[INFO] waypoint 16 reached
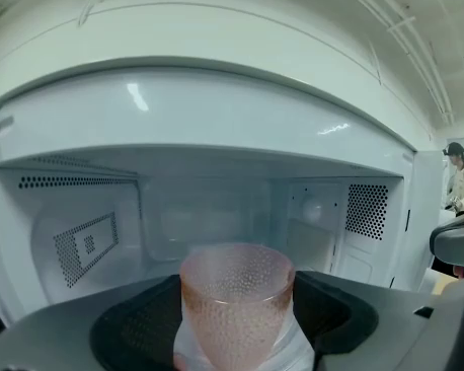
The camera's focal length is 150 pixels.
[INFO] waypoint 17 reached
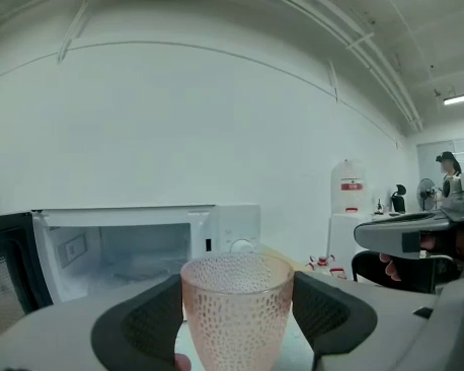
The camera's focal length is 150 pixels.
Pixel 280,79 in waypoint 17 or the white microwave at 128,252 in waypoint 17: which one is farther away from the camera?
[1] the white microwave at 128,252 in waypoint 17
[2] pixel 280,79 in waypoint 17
[2]
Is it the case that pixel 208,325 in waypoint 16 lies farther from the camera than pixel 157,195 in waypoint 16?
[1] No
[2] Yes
[1]
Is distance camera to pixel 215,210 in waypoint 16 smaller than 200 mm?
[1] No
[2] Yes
[1]
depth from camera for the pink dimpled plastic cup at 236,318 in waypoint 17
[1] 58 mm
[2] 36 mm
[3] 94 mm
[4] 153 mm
[1]
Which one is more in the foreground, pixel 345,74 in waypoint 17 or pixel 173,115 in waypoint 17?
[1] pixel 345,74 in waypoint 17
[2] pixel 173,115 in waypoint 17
[2]
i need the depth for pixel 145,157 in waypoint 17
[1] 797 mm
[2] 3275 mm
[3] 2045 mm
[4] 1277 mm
[1]
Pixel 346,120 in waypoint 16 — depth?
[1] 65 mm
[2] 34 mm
[1]
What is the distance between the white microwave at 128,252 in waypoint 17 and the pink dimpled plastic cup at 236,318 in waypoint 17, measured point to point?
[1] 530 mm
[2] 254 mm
[1]
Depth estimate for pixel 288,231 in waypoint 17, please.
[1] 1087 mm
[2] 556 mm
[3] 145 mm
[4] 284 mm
[1]
